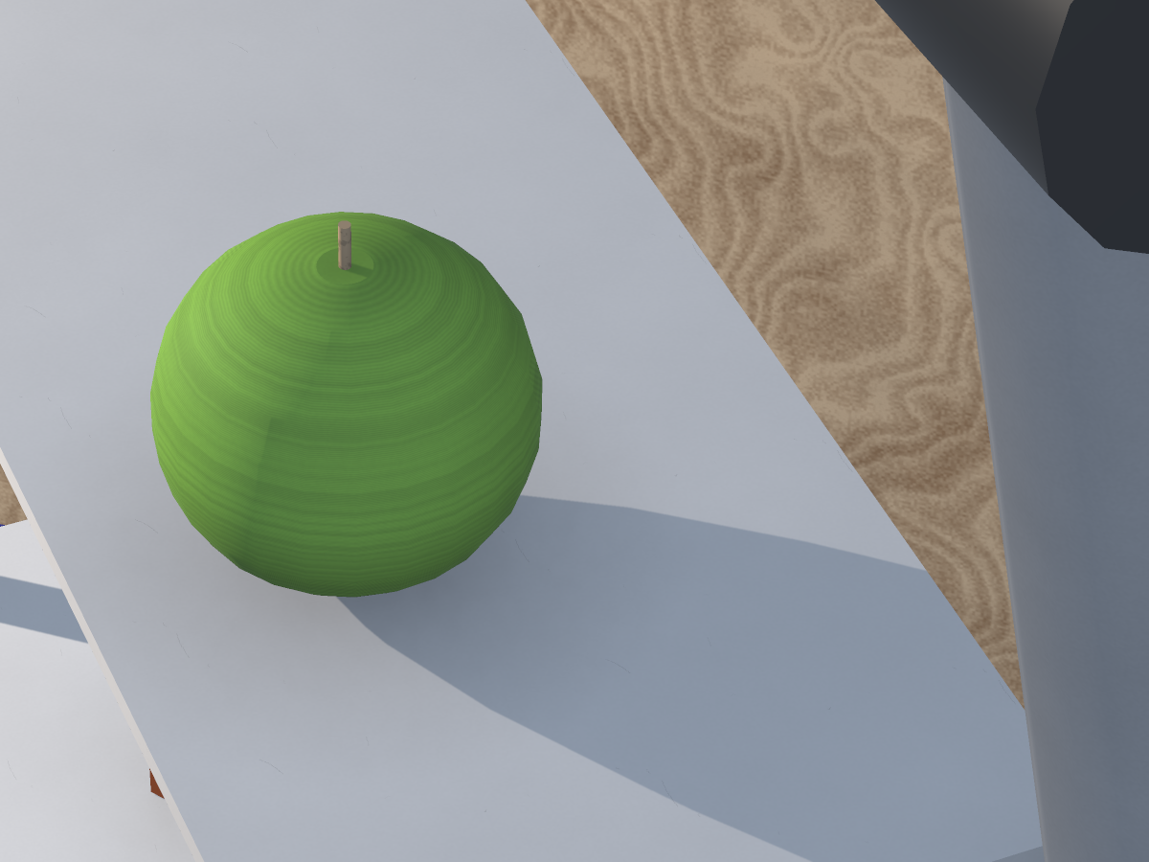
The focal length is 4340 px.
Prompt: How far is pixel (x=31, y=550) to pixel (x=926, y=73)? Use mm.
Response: That's roughly 556 mm.

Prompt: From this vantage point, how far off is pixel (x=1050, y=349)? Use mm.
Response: Estimated at 626 mm.

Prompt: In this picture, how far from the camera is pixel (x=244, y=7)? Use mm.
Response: Around 1014 mm.

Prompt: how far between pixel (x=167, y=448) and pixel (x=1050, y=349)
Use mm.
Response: It's about 262 mm.

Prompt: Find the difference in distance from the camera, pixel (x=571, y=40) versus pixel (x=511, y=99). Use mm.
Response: Close to 639 mm.

